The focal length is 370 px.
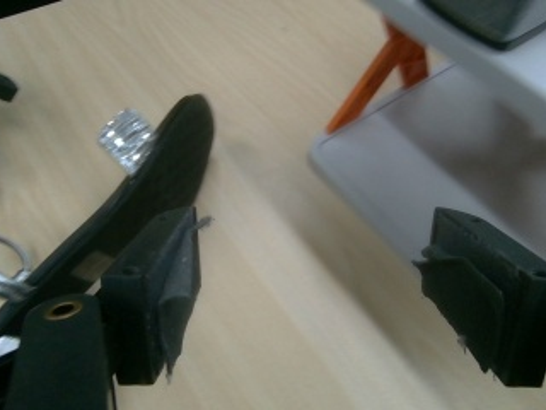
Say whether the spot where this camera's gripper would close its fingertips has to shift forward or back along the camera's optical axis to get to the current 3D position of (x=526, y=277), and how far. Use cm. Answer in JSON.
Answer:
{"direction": "back", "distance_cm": 4.6}

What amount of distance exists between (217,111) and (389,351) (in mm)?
258

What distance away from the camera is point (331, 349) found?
0.259 meters

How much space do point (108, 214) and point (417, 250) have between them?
8.91 inches

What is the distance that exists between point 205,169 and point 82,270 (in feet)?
0.437

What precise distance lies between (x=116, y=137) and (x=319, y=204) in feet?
0.546

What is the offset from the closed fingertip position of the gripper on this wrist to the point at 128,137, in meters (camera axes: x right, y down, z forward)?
(-0.100, -0.050, 0.118)

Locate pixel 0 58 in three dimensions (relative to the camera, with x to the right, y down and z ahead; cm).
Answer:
(-28.4, -15.3, 38.9)

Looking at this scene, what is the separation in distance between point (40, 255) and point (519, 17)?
331mm

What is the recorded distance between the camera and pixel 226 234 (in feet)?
0.980

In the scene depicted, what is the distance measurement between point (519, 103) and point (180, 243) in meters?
0.151

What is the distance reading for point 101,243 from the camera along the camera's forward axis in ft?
0.744

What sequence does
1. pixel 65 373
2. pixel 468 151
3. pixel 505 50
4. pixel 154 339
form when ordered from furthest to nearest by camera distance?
pixel 468 151 > pixel 505 50 > pixel 154 339 > pixel 65 373

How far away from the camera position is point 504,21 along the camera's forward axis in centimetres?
14.8

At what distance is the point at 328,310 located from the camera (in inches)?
10.73

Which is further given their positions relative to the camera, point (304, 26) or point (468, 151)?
point (304, 26)

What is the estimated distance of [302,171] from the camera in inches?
13.05

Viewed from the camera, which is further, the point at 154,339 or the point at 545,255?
the point at 545,255

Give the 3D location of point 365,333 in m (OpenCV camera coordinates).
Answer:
(0.067, 0.093, 0.265)

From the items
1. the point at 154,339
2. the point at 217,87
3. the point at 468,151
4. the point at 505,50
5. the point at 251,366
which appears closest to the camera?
the point at 154,339

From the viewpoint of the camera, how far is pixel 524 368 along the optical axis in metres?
0.070

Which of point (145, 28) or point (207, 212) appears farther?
point (145, 28)

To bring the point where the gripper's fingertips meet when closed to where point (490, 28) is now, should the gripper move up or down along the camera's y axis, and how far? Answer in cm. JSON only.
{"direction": "up", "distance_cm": 8.2}

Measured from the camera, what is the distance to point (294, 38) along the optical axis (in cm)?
42.2

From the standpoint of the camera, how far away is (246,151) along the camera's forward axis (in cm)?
34.0

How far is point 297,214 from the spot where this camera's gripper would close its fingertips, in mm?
198

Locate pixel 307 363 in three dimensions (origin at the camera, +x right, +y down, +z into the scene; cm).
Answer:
(2.4, 10.9, 25.4)
